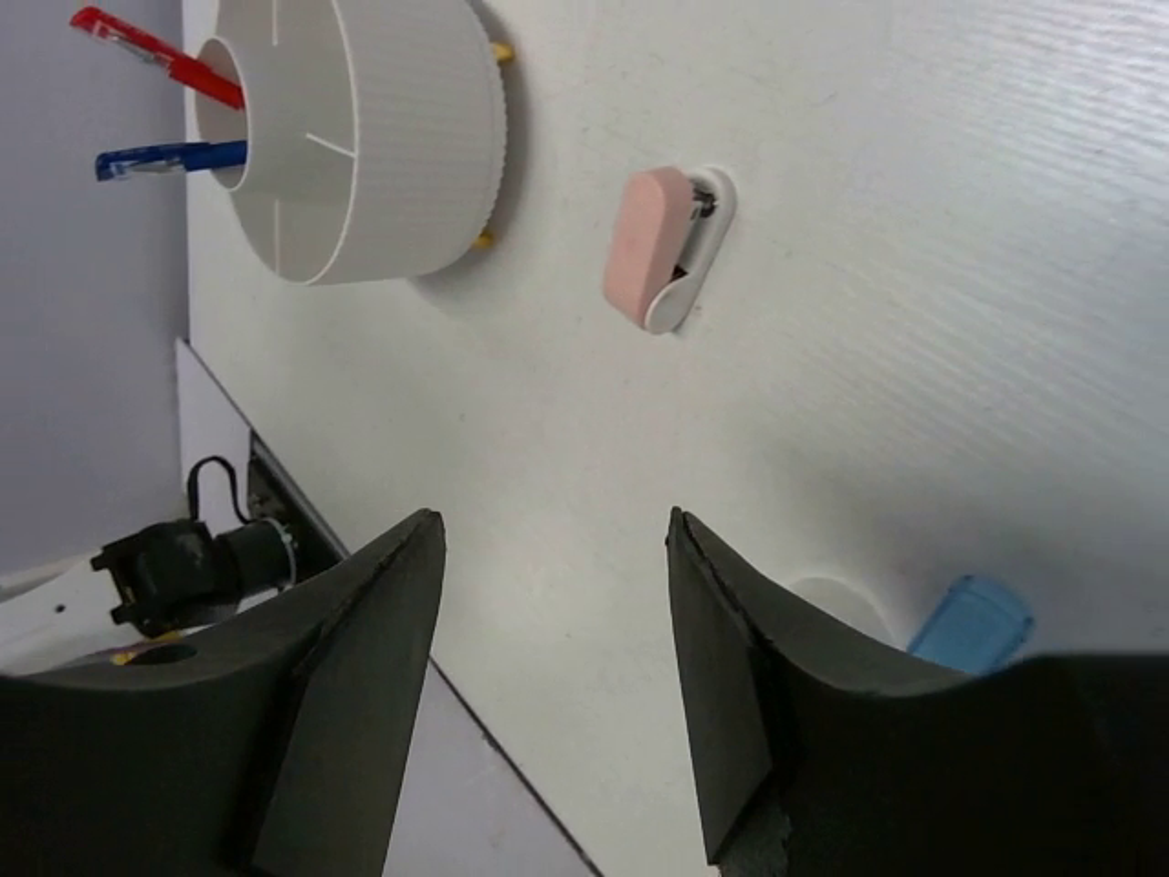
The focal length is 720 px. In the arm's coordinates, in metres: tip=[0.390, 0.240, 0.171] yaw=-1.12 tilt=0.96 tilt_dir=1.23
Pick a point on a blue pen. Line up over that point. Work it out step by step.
Blue pen: at (168, 156)
Spot straight below the gripper: (877, 417)
Error right in the image: about -0.267 m
Error up in the image: about 0.097 m
Image right, in the arm's axes = (cos(yaw), sin(yaw)) = (cos(-1.12), sin(-1.12)) = (0.436, -0.900)
Image up, in the arm's axes = (-sin(yaw), cos(yaw)) = (0.900, 0.436)
Move = error right * image right + error up * image up = -0.267 * (0.436, -0.900) + 0.097 * (0.900, 0.436) = (-0.029, 0.283) m
Goal = tip + move = (0.390, 0.240) + (-0.029, 0.283) = (0.361, 0.523) m
Distance to move = sqrt((-0.029)^2 + 0.283^2) = 0.284 m
Lined up before the move (within 0.02 m)? 0.284 >= 0.02, so no
